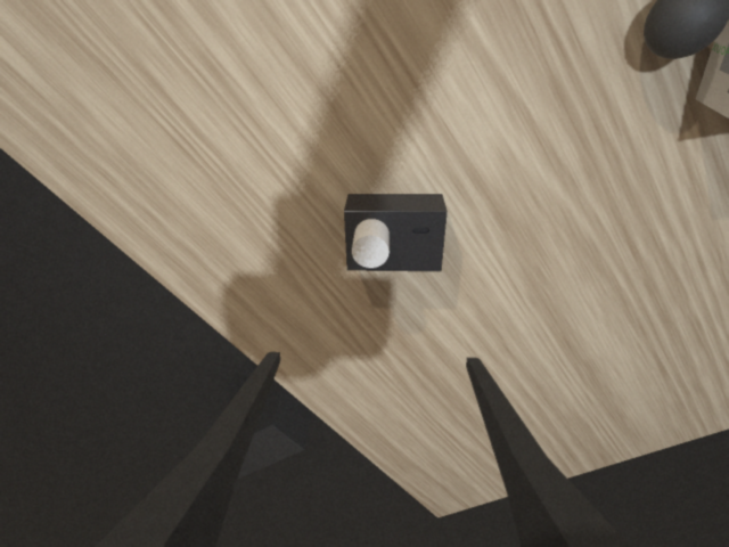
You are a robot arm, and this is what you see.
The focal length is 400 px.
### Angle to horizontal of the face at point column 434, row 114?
0°

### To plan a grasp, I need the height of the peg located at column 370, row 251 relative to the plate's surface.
0.026 meters

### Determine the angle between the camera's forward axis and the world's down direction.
33°

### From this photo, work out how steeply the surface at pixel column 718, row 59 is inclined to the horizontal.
90°

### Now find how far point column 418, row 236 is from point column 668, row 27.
0.187 meters

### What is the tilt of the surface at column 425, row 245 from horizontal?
0°

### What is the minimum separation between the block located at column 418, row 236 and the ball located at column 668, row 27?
0.152 meters

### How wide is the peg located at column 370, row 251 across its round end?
0.026 meters

